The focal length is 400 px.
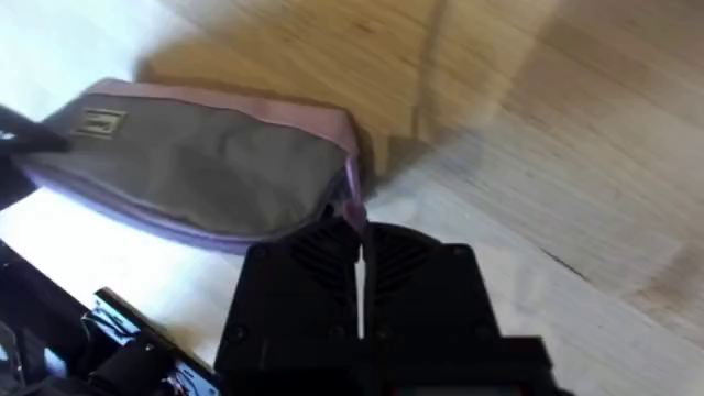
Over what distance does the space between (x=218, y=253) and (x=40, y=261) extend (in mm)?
348

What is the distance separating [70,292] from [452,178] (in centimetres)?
55.5

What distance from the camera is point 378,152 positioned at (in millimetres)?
249

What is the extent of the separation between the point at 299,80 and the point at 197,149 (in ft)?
0.246

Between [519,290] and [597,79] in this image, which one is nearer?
[597,79]

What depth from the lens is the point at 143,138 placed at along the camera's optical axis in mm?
250

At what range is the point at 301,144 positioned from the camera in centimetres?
23.6

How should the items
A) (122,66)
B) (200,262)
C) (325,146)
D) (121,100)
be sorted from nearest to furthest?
(325,146)
(121,100)
(122,66)
(200,262)

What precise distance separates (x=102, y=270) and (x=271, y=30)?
0.386m

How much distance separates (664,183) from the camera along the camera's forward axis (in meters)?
0.193

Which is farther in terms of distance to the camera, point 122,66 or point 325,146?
point 122,66

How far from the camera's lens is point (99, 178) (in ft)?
0.760

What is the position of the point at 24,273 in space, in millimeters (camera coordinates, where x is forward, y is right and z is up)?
(579, -478, -117)

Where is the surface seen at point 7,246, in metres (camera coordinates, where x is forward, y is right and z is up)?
(0.566, -0.492, -0.077)

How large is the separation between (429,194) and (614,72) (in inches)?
4.41

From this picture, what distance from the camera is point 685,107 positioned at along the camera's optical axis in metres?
0.178

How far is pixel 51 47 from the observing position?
1.111ft

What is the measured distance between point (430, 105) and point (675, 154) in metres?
0.118

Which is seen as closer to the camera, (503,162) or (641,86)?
(641,86)

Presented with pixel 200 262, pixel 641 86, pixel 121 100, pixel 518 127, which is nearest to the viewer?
pixel 641 86

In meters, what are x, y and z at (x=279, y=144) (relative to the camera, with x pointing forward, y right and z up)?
(0.237, -0.045, 0.028)

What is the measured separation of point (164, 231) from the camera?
0.218 metres

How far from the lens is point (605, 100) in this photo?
0.622ft
